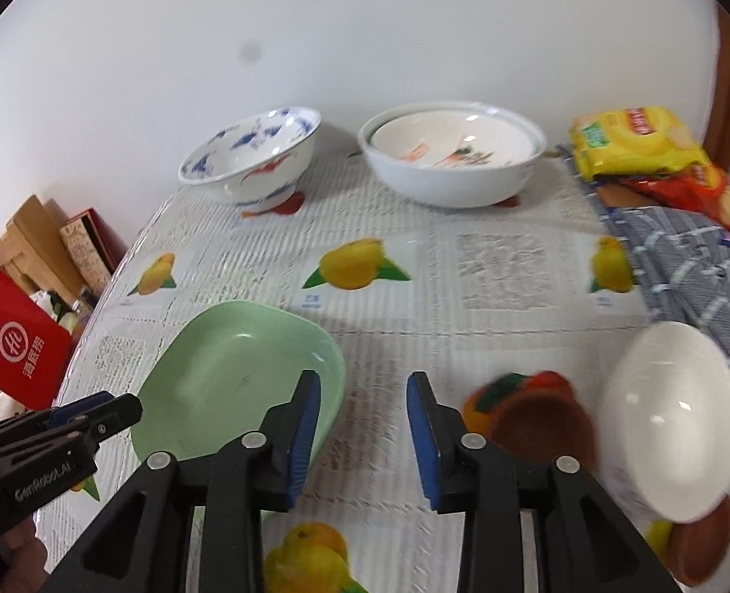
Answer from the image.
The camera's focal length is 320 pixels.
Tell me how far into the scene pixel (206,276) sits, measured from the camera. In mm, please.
About 307 millimetres.
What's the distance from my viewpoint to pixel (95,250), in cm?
About 54.8 centimetres.
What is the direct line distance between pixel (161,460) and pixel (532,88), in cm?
About 50.8 centimetres.
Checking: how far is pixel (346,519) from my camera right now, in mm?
About 158 millimetres.
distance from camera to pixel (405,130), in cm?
About 35.7 centimetres.
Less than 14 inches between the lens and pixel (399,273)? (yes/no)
Yes.
